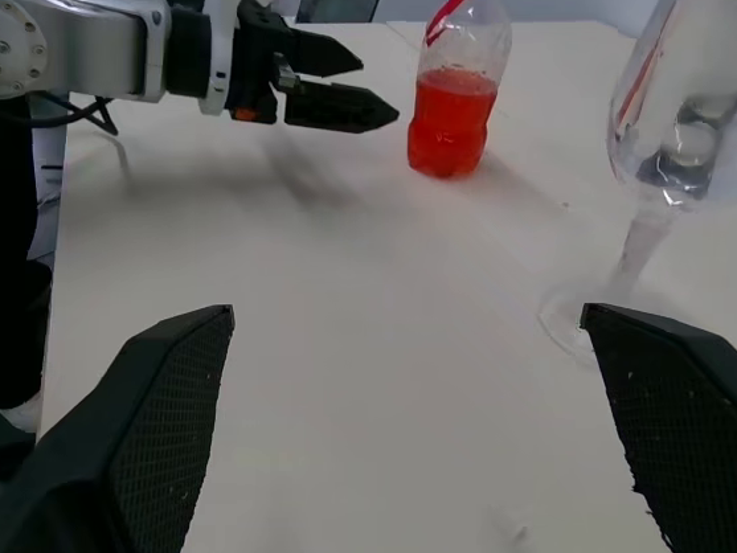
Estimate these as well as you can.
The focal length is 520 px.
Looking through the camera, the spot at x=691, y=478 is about 0.073 meters away.
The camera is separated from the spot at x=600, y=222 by 0.369 meters.
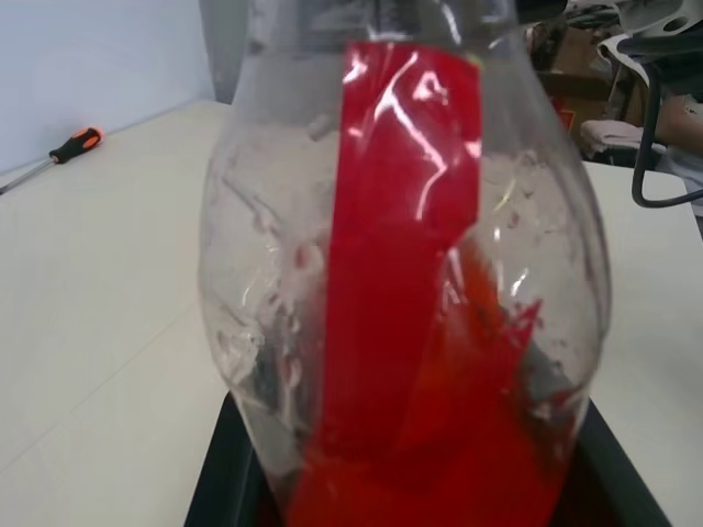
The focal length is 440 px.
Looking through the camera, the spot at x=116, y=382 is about 0.298 meters away.
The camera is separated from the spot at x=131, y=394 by 0.290 meters.
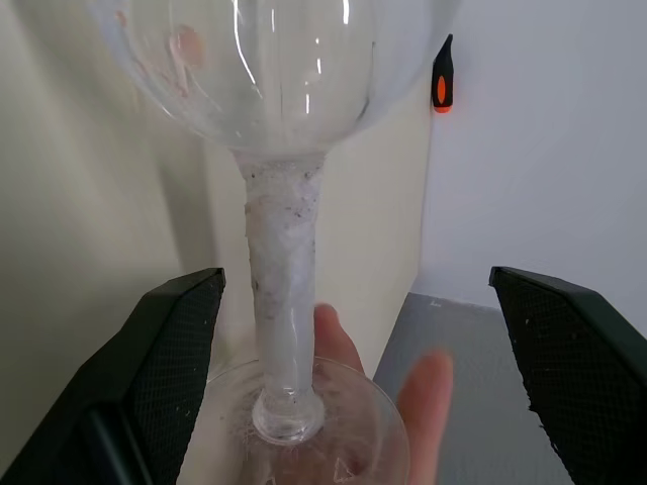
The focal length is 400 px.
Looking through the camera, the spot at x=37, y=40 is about 0.077 meters away.
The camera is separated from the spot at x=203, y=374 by 0.088 meters.
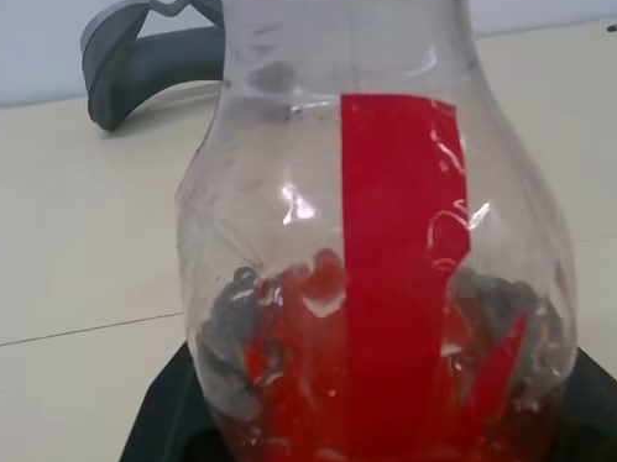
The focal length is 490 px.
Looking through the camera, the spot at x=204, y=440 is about 0.061 meters away.
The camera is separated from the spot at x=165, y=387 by 0.070 meters.
